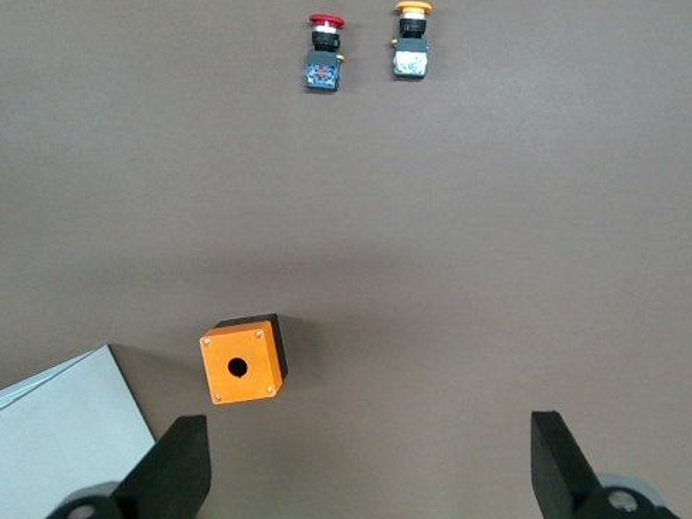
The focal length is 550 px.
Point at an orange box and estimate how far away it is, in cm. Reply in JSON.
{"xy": [243, 356], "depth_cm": 59.4}
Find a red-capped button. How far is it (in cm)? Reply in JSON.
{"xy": [322, 19], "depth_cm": 58.2}
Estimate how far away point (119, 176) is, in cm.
63.6
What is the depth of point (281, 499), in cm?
68.2
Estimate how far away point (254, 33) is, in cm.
61.6
